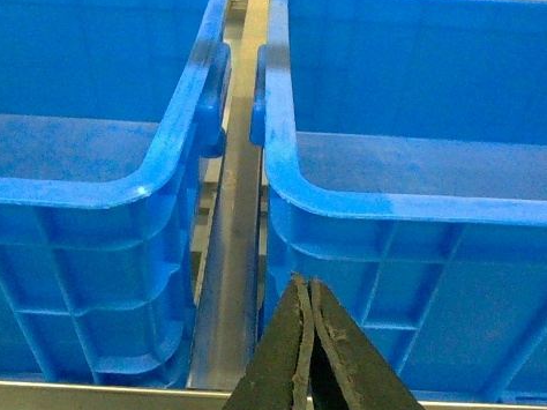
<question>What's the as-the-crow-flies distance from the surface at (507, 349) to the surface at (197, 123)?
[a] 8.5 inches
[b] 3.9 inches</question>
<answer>[a] 8.5 inches</answer>
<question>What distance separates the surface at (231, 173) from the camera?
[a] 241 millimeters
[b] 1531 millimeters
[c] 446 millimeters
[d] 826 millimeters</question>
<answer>[c] 446 millimeters</answer>
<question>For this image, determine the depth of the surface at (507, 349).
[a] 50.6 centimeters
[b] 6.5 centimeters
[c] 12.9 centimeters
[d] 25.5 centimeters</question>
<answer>[d] 25.5 centimeters</answer>
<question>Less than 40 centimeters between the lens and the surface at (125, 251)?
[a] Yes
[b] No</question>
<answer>[a] Yes</answer>
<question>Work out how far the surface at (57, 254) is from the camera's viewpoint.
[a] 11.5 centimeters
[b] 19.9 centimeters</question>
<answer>[b] 19.9 centimeters</answer>
